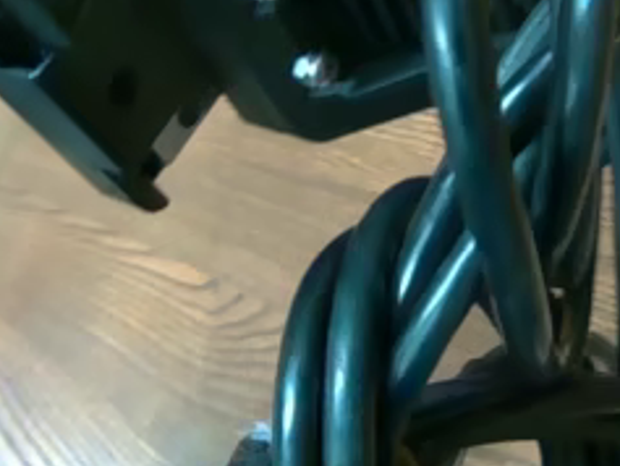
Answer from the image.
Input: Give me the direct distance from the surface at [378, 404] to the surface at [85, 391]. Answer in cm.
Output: ~63.2 cm
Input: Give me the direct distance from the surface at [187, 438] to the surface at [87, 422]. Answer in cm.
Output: ~12.2 cm
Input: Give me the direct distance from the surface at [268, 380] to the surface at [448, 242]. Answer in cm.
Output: ~46.5 cm
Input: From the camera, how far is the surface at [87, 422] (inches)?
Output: ~26.0 in
